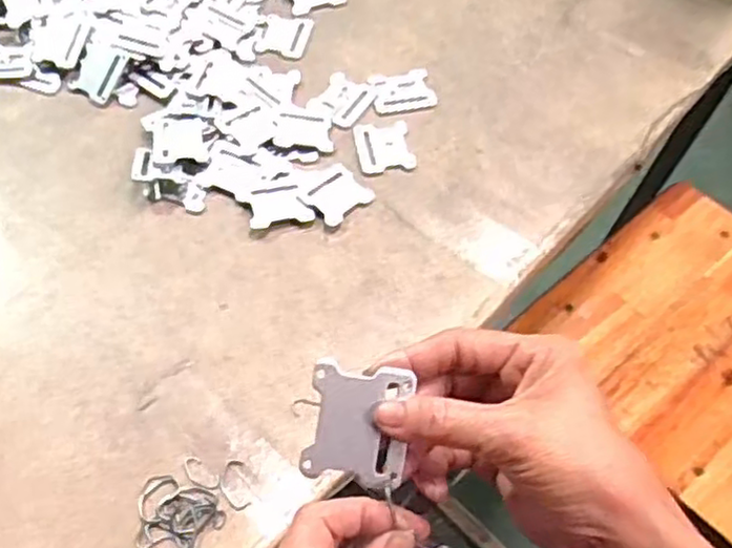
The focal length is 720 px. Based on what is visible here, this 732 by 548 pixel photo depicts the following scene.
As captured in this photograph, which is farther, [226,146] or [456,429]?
[226,146]

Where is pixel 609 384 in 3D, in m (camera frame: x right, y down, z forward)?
(0.223, 0.106, 0.697)

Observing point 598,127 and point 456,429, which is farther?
point 598,127

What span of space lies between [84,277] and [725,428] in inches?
22.56

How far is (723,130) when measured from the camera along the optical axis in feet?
5.191

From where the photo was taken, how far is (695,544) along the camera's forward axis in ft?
0.927

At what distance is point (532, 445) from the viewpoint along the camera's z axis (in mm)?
275

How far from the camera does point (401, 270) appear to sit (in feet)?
1.835

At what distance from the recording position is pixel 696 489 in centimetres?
64.9

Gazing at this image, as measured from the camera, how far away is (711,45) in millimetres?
695

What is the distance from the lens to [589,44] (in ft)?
2.282

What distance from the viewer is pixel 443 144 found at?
62.2 centimetres

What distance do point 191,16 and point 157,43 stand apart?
0.048 m

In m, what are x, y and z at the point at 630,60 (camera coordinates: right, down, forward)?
(0.221, -0.177, 0.683)

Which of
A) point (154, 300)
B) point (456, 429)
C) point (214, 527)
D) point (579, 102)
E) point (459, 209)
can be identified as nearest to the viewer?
point (456, 429)

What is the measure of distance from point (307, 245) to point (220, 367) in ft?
0.399

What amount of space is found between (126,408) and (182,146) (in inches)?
8.85

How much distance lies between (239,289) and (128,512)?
7.23 inches

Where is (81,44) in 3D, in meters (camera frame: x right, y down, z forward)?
(-0.255, -0.202, 0.647)

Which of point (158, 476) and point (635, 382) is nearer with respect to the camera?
point (158, 476)

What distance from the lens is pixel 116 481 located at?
0.445 meters

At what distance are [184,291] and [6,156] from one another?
0.211m

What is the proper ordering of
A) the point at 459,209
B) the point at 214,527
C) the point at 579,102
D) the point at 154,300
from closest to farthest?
the point at 214,527 → the point at 154,300 → the point at 459,209 → the point at 579,102
